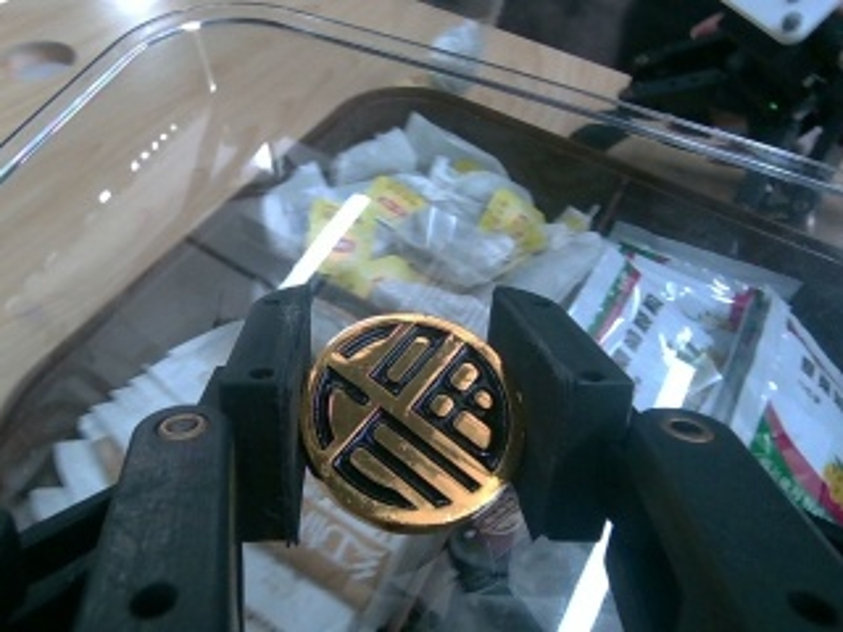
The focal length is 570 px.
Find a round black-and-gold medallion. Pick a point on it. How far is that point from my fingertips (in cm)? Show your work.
Where the fingertips would meet: pixel (396, 354), depth ~ 11.4 cm
Round black-and-gold medallion: pixel (412, 433), depth ~ 9.1 cm
Ahead = object depth - fingertip depth = 9.1 - 11.4 = -2.3 cm
Right of the fingertips ~ 0.1 cm
Down from the fingertips ~ 1.1 cm
Straight-line distance = sqrt(ahead**2 + right**2 + down**2) = sqrt((-2.3)**2 + 0.1**2 + 1.1**2) = 2.6 cm
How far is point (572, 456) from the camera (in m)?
0.08
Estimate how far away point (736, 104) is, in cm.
28.7
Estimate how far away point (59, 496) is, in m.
0.18
